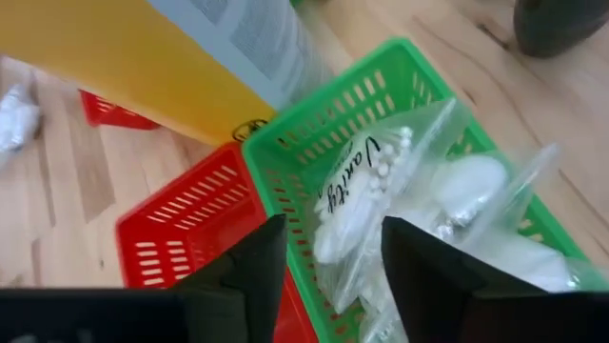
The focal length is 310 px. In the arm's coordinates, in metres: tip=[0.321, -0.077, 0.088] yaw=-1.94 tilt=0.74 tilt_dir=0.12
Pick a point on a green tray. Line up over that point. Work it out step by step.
Green tray: at (392, 84)
Spot straight below the gripper: (359, 233)
Offset right in the image ≈ 0.018 m
Offset up in the image ≈ 0.089 m
Image right, in the arm's axes = (cos(yaw), sin(yaw)) = (cos(-1.94), sin(-1.94)) = (-0.361, -0.933)
Image up, in the arm's axes = (-sin(yaw), cos(yaw)) = (0.933, -0.361)
Move = offset right × image right + offset up × image up = 0.018 × (-0.361, -0.933) + 0.089 × (0.933, -0.361) = (0.077, -0.049) m
New position = tip + move = (0.321, -0.077) + (0.077, -0.049) = (0.398, -0.126) m
Length of the move = √(0.077² + (-0.049)²) = 0.091 m
Lined up already (within 0.02 m)? 0.091 ≥ 0.02, so no
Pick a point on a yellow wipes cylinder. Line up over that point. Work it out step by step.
Yellow wipes cylinder: at (126, 46)
Spot straight below the gripper: (359, 233)
Offset right in the image ≈ -0.063 m
Offset up in the image ≈ 0.061 m
Image right, in the arm's axes = (cos(yaw), sin(yaw)) = (cos(-1.94), sin(-1.94)) = (-0.361, -0.933)
Image up, in the arm's axes = (-sin(yaw), cos(yaw)) = (0.933, -0.361)
Move = offset right × image right + offset up × image up = -0.063 × (-0.361, -0.933) + 0.061 × (0.933, -0.361) = (0.080, 0.037) m
New position = tip + move = (0.321, -0.077) + (0.080, 0.037) = (0.401, -0.040) m
Length of the move = √(0.080² + 0.037²) = 0.088 m
Lined up already (within 0.02 m)? 0.088 ≥ 0.02, so no
